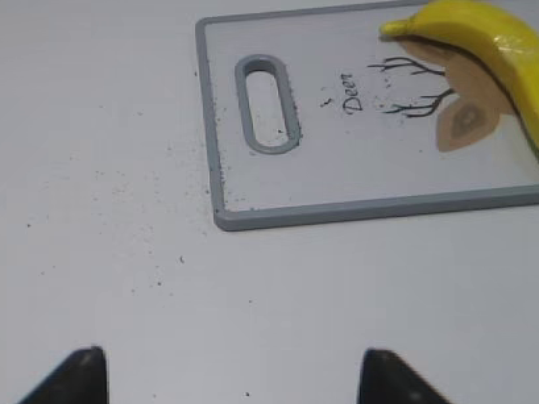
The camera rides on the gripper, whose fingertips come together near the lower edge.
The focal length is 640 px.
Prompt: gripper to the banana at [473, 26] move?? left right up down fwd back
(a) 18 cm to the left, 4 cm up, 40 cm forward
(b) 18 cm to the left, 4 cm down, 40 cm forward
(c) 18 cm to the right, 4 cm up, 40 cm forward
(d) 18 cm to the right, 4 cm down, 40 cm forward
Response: c

